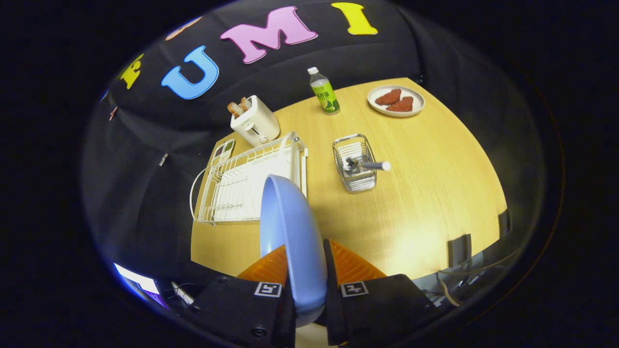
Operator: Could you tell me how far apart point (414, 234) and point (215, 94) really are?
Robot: 98.5 centimetres
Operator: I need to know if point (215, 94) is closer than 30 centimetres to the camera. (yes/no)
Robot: No
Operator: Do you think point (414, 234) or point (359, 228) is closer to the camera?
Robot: Point (414, 234)
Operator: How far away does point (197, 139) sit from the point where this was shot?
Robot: 82.0 centimetres
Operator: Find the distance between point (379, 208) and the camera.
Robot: 30.6 centimetres
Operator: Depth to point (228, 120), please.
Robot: 74.6 centimetres
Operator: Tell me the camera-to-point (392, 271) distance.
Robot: 22.5 centimetres
